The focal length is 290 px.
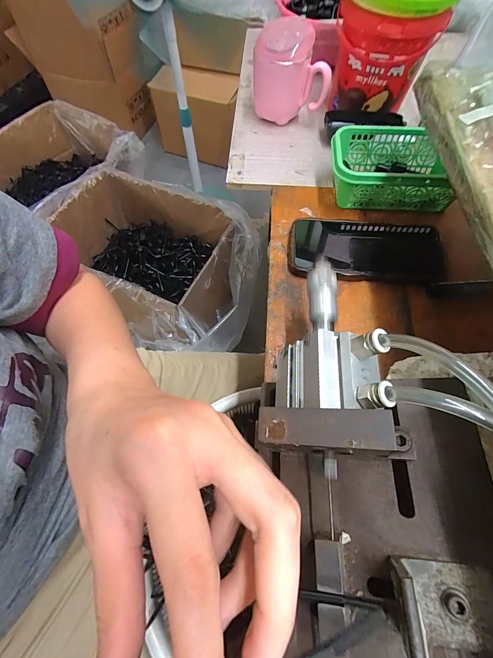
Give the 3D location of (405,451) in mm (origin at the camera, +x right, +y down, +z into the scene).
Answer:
(96, 73, 178)

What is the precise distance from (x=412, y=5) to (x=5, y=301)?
1.645 ft

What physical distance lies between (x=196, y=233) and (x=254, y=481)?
830 mm

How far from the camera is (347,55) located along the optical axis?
0.383 m

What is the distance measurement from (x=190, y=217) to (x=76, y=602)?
77.5cm

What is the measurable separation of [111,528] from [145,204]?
889mm

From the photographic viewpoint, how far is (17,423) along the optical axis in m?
0.202

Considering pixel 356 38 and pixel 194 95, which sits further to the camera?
pixel 194 95

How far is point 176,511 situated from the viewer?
9.5 centimetres

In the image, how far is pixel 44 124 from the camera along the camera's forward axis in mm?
1002

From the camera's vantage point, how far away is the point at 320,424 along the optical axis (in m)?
0.157

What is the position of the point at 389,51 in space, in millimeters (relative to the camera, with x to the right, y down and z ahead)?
(175, -339, 348)

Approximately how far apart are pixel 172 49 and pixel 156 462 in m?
1.133

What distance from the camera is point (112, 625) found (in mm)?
100

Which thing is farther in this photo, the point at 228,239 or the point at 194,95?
the point at 194,95

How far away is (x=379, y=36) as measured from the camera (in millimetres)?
337

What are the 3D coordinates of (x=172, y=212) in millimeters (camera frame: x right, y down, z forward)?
(-212, -333, 820)

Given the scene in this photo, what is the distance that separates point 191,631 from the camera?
85mm

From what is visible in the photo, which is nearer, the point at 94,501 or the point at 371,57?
the point at 94,501

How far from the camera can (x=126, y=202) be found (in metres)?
0.881

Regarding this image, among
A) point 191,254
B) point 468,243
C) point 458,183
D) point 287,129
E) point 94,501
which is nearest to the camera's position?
point 94,501

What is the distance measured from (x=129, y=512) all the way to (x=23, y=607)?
0.989 feet

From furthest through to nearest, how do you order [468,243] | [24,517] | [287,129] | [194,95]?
1. [194,95]
2. [287,129]
3. [468,243]
4. [24,517]
